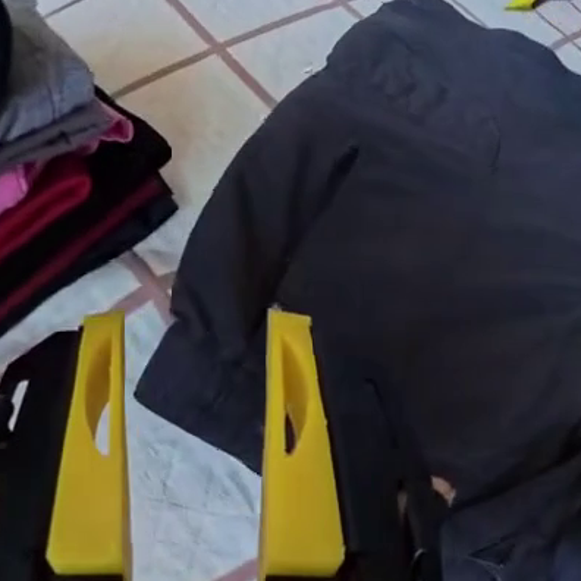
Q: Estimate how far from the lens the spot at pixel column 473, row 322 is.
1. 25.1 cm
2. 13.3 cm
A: 1
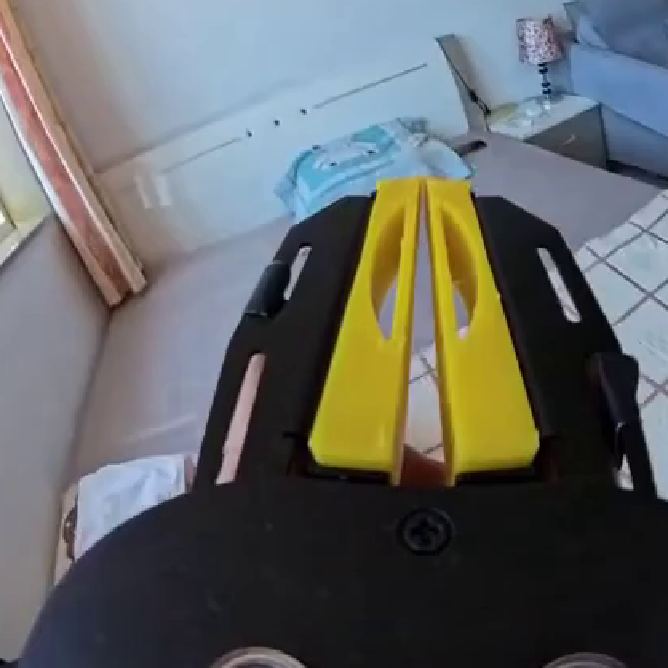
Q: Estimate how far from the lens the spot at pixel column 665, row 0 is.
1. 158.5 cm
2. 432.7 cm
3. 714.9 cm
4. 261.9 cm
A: 1
